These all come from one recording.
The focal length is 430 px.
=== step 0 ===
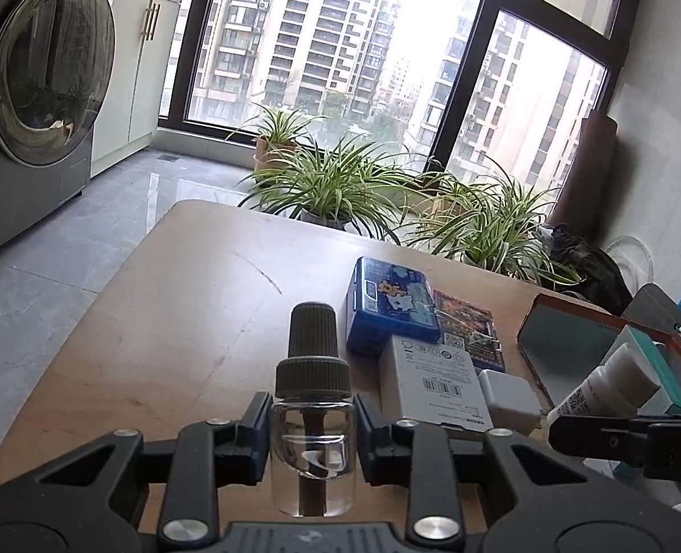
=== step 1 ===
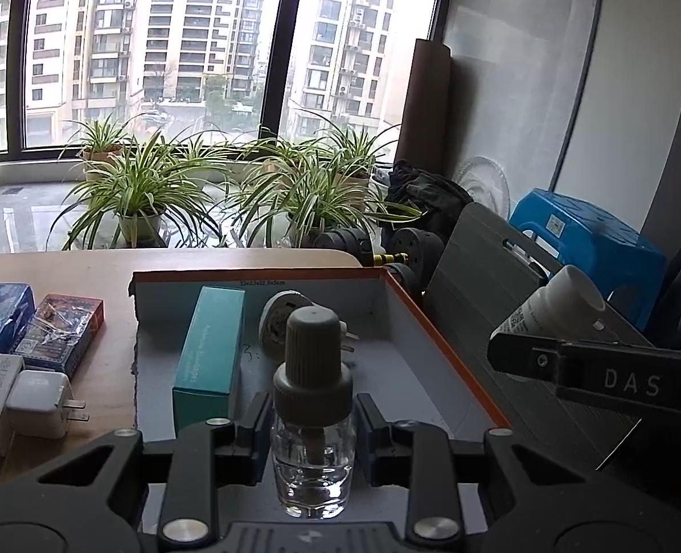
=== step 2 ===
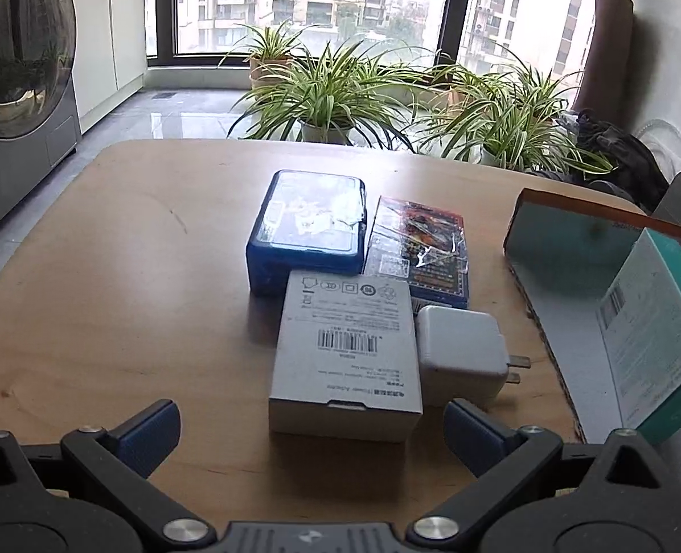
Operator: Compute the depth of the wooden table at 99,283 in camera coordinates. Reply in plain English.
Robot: It's about 21.6 centimeters away.
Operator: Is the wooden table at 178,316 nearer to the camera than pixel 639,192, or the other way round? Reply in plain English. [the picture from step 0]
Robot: The wooden table at 178,316 is closer to the camera.
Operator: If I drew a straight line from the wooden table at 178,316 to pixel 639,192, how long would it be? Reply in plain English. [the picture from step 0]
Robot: Looks like 176.8 centimeters.
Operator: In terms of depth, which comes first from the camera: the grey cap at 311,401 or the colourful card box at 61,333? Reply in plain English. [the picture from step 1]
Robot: Going with the grey cap.
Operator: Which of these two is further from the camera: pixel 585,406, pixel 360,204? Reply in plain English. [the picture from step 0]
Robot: I'd go with pixel 360,204.
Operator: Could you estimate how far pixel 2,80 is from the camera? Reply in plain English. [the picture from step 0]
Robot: The depth is 57.9 centimeters.
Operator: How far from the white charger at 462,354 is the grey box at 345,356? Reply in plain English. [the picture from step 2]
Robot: About 5.0 centimeters.
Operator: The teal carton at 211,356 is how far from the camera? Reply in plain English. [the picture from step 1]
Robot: Close to 21.8 centimeters.
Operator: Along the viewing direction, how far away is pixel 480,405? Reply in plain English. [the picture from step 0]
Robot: Roughly 23.1 centimeters from the viewpoint.
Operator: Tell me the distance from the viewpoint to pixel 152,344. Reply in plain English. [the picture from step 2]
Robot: 18.9 centimeters from the camera.
